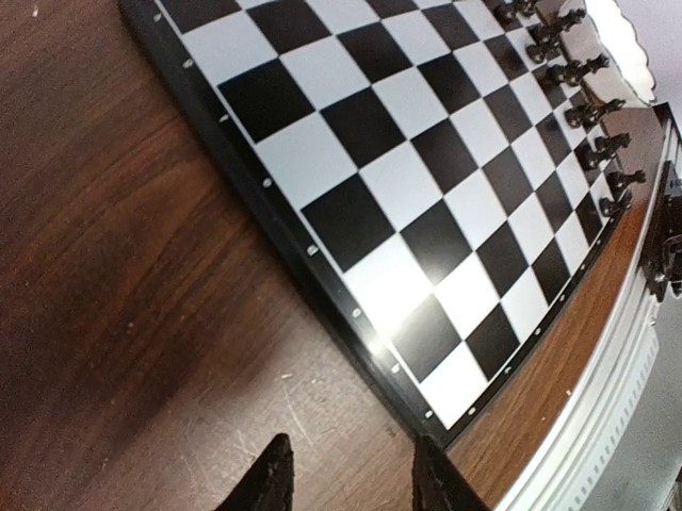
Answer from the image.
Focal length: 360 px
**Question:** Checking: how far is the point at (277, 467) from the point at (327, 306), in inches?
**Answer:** Roughly 3.0 inches in a straight line.

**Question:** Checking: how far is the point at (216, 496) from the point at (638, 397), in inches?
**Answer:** Roughly 15.5 inches in a straight line.

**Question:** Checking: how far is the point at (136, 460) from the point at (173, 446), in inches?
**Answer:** Roughly 0.8 inches in a straight line.

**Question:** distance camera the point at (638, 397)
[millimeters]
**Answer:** 276 millimeters.

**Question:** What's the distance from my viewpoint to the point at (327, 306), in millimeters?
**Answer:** Around 142 millimeters.

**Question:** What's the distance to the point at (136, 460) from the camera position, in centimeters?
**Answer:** Estimated at 12.1 centimeters.

